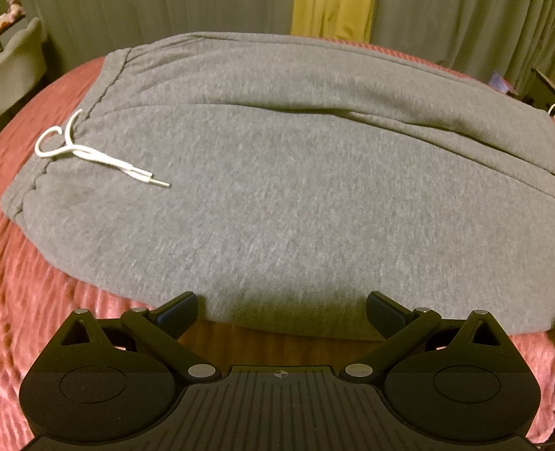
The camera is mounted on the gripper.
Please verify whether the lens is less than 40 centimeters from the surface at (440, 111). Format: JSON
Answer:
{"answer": true}
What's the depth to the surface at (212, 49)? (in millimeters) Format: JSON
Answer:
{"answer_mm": 345}
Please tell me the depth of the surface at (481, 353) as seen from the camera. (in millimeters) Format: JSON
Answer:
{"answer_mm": 54}
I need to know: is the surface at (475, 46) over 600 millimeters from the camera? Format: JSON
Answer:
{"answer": true}
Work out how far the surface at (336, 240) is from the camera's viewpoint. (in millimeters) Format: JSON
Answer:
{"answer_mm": 178}
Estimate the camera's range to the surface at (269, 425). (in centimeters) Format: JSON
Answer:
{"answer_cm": 4.3}
